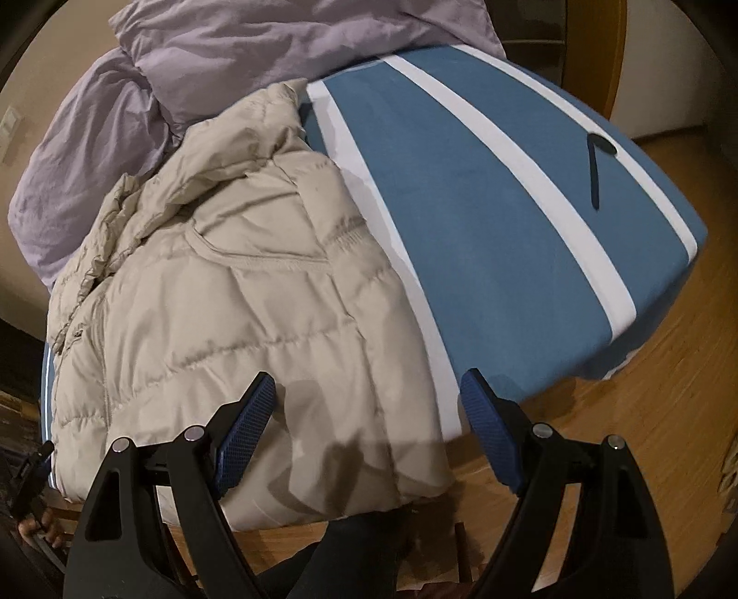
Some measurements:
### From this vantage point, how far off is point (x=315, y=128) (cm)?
About 28.6 centimeters

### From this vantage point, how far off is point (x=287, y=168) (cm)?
About 20.3 centimeters

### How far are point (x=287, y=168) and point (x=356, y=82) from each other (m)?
About 0.239 meters

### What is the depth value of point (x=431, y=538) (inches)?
About 25.1 inches

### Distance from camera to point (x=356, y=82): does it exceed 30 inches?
No

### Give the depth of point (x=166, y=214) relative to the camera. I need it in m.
About 0.207 meters

